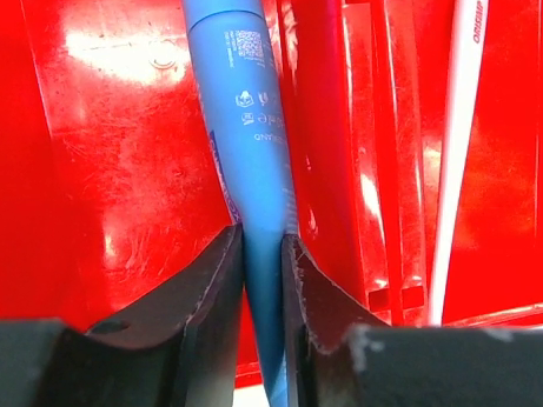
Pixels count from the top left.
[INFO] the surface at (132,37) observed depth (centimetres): 17.8
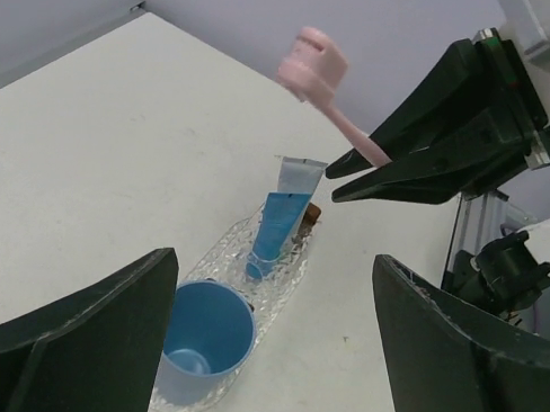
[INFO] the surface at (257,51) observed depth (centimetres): 86.9
